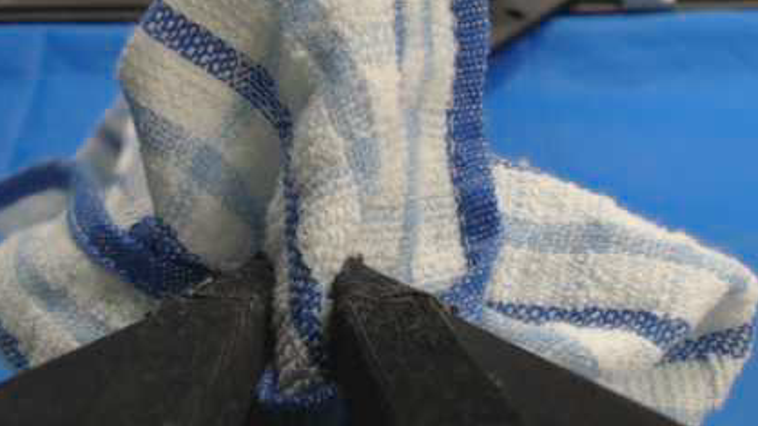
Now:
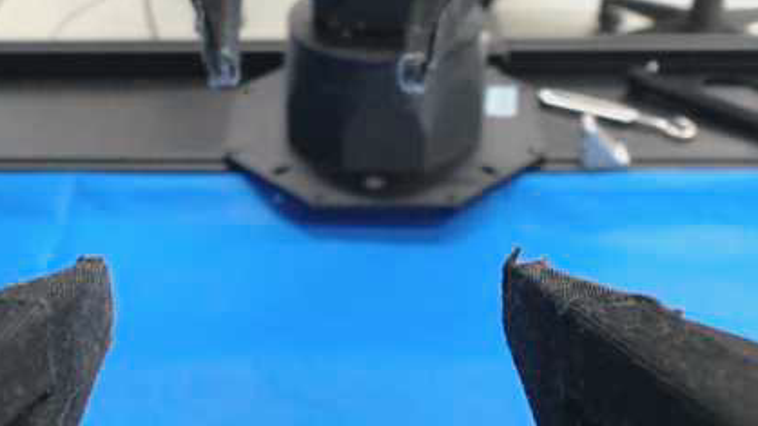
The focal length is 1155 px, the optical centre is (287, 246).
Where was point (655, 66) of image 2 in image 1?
out of view
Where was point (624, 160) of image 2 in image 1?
out of view
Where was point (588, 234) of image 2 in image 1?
[628, 88]
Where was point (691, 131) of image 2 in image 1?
out of view
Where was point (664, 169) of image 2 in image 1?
[712, 9]
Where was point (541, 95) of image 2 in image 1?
out of view
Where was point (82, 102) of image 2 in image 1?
out of view
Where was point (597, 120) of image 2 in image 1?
out of view
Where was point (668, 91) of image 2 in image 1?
out of view
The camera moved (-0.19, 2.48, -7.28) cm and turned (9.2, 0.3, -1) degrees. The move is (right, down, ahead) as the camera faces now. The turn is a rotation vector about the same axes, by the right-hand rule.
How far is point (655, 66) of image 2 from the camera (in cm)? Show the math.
Same point in image 1: out of view, so can't triangulate
Depth ≈ 85.7 cm
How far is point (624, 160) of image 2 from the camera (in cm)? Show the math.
Same point in image 1: out of view, so can't triangulate
Depth ≈ 72.6 cm
